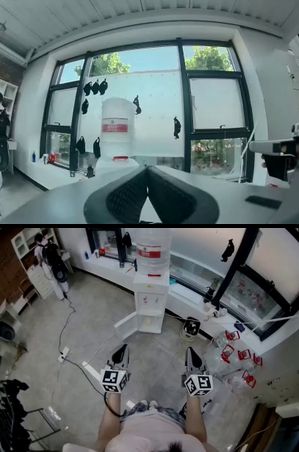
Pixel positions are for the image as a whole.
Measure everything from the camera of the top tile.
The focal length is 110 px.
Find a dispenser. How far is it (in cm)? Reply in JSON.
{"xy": [115, 134], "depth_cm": 72.4}
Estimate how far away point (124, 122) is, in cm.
76.5
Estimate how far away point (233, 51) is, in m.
1.385
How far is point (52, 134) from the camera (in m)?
1.864
